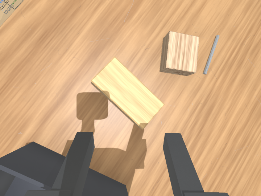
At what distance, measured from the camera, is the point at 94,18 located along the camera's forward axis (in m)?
0.235

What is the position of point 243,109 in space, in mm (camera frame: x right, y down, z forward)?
(183, 18, 265)

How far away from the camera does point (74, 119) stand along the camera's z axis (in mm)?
223

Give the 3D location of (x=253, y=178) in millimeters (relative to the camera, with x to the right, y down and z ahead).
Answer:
(196, 127, 262)

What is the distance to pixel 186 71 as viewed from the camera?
23.0 cm

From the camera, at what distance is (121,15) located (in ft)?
0.792

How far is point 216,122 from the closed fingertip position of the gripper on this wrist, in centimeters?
18.6

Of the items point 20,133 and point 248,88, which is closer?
point 20,133

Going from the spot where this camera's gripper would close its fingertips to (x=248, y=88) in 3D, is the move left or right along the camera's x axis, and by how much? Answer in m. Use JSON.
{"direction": "right", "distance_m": 0.194}

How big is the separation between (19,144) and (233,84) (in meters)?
0.323

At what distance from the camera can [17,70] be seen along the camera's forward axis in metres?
0.215

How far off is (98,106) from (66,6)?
147mm

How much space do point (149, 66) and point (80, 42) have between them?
0.104 metres

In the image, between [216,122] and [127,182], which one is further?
[216,122]

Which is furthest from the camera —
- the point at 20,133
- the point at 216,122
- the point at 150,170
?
the point at 216,122

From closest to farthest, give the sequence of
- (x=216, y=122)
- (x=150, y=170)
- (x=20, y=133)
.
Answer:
(x=20, y=133) < (x=150, y=170) < (x=216, y=122)

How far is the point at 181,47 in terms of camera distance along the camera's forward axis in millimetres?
225

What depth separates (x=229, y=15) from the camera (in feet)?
0.887

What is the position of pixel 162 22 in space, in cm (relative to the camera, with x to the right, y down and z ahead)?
(4.9, -11.5, 25.1)

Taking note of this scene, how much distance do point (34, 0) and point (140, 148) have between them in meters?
0.251

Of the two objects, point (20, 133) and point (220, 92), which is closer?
point (20, 133)

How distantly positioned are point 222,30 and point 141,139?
0.218 meters

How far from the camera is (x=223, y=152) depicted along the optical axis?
256 millimetres

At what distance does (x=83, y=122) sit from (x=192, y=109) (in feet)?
0.530

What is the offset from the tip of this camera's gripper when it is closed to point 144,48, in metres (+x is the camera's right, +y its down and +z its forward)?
(0.022, -0.106, 0.115)

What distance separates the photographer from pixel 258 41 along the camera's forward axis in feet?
0.908

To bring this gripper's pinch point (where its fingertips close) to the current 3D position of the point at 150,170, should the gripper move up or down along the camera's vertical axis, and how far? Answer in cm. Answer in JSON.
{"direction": "down", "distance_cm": 7.1}
